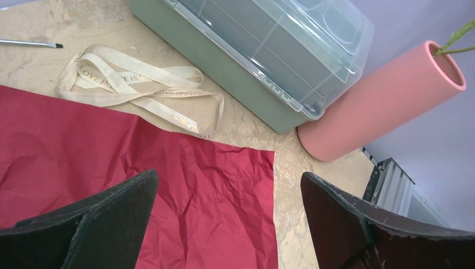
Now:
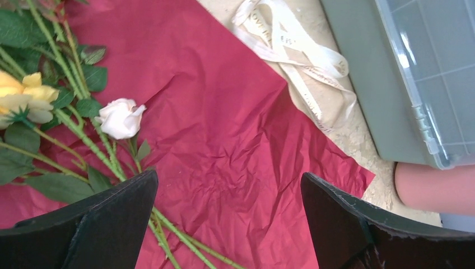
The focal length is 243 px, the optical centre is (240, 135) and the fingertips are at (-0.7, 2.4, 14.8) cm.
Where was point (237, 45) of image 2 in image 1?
[72, 106]
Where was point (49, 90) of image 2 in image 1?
out of view
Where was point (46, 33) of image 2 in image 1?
out of view
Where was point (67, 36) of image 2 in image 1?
out of view
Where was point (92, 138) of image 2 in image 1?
out of view
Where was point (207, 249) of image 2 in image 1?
out of view
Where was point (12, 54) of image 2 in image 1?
out of view
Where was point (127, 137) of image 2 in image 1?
out of view
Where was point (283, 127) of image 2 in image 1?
[159, 155]
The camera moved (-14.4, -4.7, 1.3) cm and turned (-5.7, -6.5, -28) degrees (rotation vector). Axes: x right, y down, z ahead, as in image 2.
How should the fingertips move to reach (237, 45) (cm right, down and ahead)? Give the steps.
In image 1: (72, 106)
Lens distortion: small
Without the rotation = (72, 106) rotated by (5.7, 6.5, 28) degrees = (141, 17)
Parallax in x = 141 - 237 = -96 px
Pixels from centre = 141 - 240 = -99 px
Depth = (focal length * move right - pixels from centre * move ahead) / parallax = (243 * (-14.4) - (-99) * 1.3) / (-96) = (-3499.2 - (-128.7)) / (-96) = -3370.5 / (-96) = 35.1 cm
Right of the camera = (x - centre x) * depth / focal length = (237 - 240) * 35.1 / 243 = -0.4 cm
Down from the camera = (y - centre y) * depth / focal length = (45 - 135) * 35.1 / 243 = -13.0 cm
Offset = (right, down, depth) - fingertips = (-0.4, -13.0, 35.1) - (-0.7, 2.4, 14.8) = (0.3, -15.4, 20.3) cm
Is that point where the fingertips would close? no
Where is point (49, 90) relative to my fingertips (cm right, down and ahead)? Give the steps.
In image 1: out of view, so can't triangulate
Depth ≈ 21.0 cm
Right of the camera ≈ -16.8 cm
Down from the camera ≈ -4.0 cm
Offset = (right, down, depth) - fingertips = (-16.8, -4.0, 21.0) - (-0.7, 2.4, 14.8) = (-16.1, -6.4, 6.2) cm
Is that point where the fingertips would close? no
